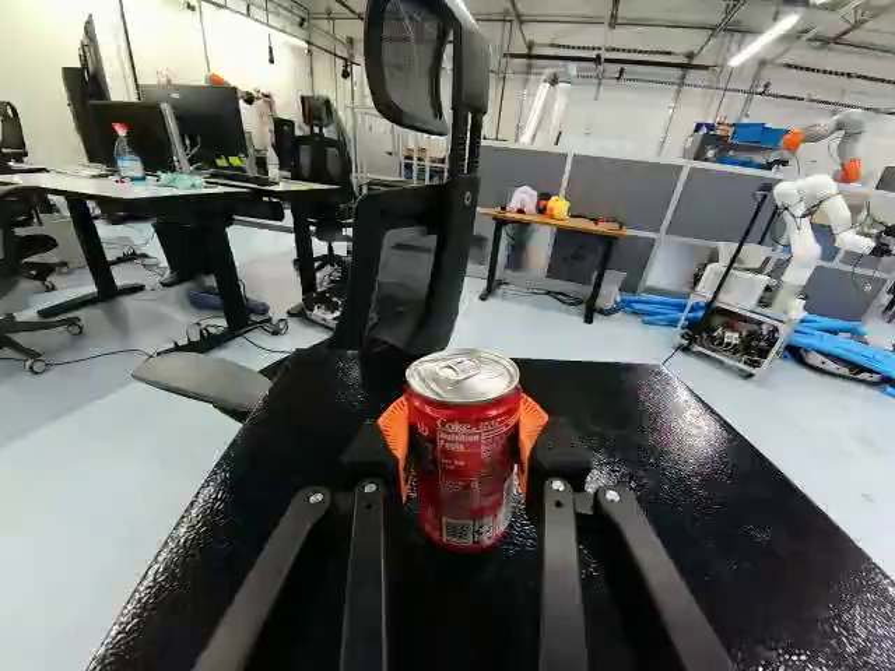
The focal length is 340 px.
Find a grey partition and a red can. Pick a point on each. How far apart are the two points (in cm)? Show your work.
Grey partition: at (623, 203), depth: about 259.2 cm
Red can: at (464, 453), depth: about 15.7 cm
Gap across the image: about 173.5 cm
Depth gap = 259.2 - 15.7 = 243.5 cm
Distance = sqrt(gap across the image^2 + depth gap^2) = sqrt(173.5^2 + 243.5^2) = 299.0 cm
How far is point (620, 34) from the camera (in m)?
5.584
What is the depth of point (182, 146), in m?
1.813
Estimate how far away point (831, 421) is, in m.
1.823
